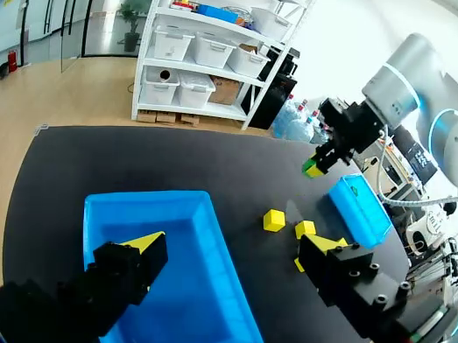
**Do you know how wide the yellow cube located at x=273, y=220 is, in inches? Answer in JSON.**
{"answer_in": 1.6}

